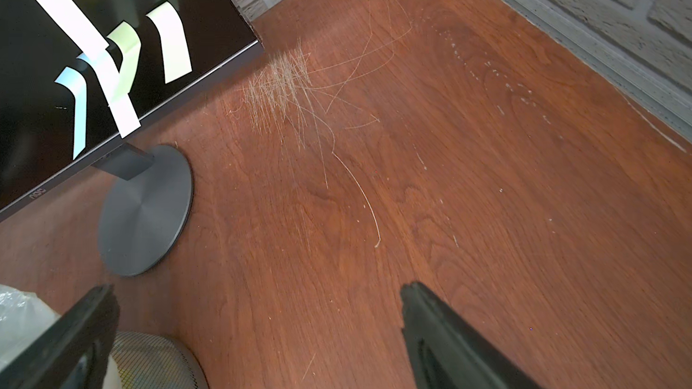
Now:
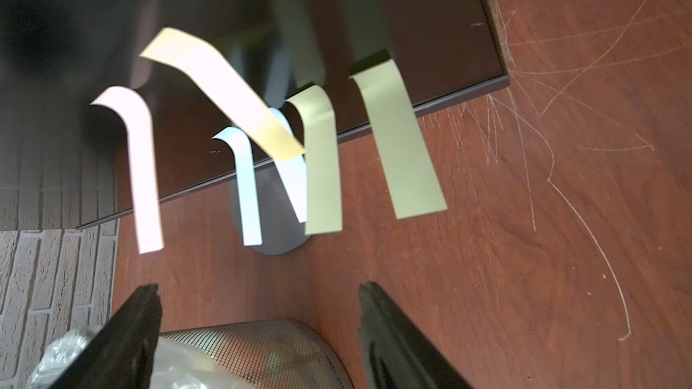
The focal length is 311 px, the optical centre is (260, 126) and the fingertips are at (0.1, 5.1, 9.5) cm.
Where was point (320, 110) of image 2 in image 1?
[132, 44]
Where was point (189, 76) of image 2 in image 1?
out of view
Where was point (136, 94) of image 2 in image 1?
out of view
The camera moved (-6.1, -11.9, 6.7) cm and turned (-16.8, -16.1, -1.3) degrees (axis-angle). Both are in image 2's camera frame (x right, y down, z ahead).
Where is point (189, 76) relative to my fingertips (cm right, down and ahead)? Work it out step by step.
Same point in image 1: out of view, so can't triangulate
Estimated depth ≈ 13.7 cm
Right of the camera ≈ -3.1 cm
Down from the camera ≈ -2.0 cm
Offset = (right, down, depth) - fingertips = (-3.1, -2.0, 13.7) - (0.1, 5.1, 9.5) = (-3.2, -7.1, 4.2) cm
Between the fingers? no
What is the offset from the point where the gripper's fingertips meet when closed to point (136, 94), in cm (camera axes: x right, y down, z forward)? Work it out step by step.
Same point in image 1: out of view, so can't triangulate
Estimated depth ≈ 14.8 cm
Right of the camera = (x - centre x) · depth / focal length = (136 - 260) · 14.8 / 311 = -5.9 cm
Down from the camera = (y - centre y) · depth / focal length = (94 - 126) · 14.8 / 311 = -1.5 cm
Offset = (right, down, depth) - fingertips = (-5.9, -1.5, 14.8) - (0.1, 5.1, 9.5) = (-6.0, -6.6, 5.3) cm
Between the fingers? no
